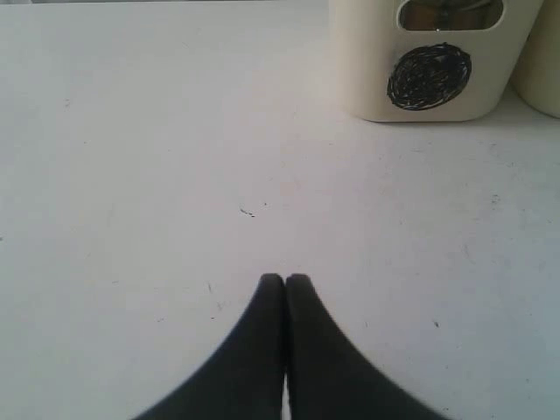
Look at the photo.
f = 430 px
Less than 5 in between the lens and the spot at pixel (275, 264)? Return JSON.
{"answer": false}
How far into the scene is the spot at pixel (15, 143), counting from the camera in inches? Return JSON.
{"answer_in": 15.8}
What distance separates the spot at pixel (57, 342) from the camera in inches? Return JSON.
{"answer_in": 9.9}
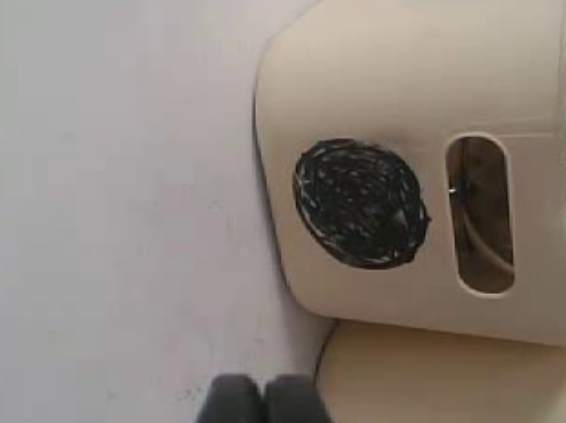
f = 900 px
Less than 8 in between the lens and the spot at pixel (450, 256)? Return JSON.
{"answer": false}
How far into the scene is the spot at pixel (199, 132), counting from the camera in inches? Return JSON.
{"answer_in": 14.7}
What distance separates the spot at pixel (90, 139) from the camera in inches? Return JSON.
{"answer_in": 11.9}
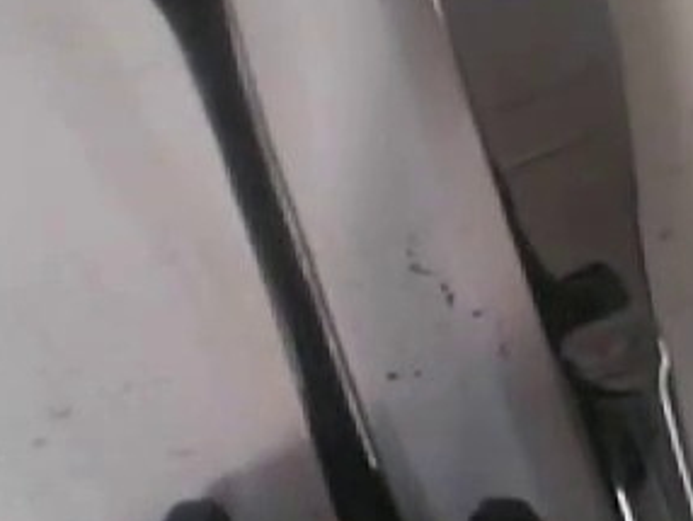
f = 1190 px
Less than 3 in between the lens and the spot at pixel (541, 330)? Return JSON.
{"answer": false}
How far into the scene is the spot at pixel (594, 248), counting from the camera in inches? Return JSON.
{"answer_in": 4.6}
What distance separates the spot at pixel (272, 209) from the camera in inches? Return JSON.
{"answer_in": 4.4}
